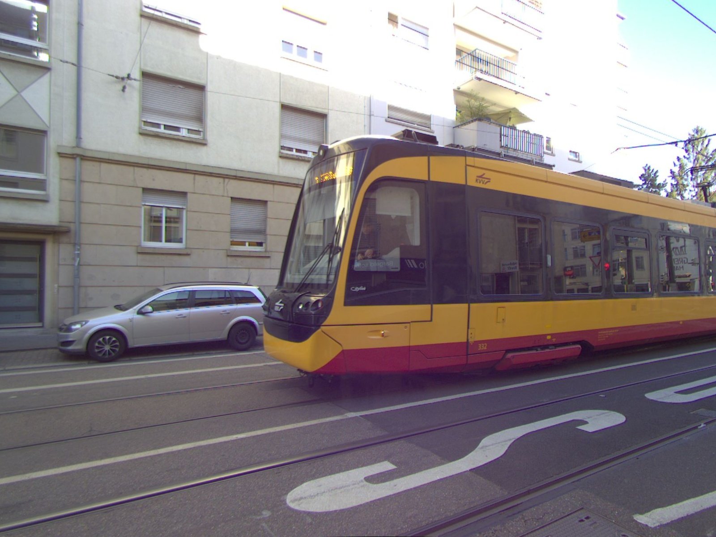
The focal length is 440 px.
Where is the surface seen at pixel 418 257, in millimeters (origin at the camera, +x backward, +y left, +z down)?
(-5888, -822, -140)

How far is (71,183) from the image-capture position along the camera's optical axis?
1214 cm

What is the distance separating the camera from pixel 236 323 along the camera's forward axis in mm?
10409

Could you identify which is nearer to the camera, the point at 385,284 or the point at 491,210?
the point at 385,284

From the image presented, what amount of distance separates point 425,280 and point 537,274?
130 inches

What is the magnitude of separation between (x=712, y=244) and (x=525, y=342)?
7.47 m

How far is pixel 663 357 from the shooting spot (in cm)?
798

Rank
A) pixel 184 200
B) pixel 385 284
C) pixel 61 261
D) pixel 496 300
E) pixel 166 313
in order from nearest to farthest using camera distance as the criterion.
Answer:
pixel 385 284
pixel 496 300
pixel 166 313
pixel 61 261
pixel 184 200

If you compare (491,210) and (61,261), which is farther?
(61,261)

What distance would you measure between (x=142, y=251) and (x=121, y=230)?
0.76m

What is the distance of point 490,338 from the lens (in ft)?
20.6

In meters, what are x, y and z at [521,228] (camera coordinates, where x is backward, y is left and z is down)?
(-10.02, -3.80, -0.90)

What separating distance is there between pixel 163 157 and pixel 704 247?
14522 mm

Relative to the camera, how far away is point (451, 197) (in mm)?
6143

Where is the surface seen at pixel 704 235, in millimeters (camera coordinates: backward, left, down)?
(-10283, -8462, -775)

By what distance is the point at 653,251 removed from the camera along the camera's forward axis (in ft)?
29.1

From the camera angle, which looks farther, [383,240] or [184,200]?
[184,200]

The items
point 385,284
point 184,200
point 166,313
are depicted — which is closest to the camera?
point 385,284

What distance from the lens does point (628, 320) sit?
8.28 meters

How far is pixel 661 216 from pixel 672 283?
4.86 ft

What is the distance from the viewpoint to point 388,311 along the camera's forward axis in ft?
18.4

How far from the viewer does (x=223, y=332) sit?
10.3 metres

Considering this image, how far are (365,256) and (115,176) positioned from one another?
10.0 metres
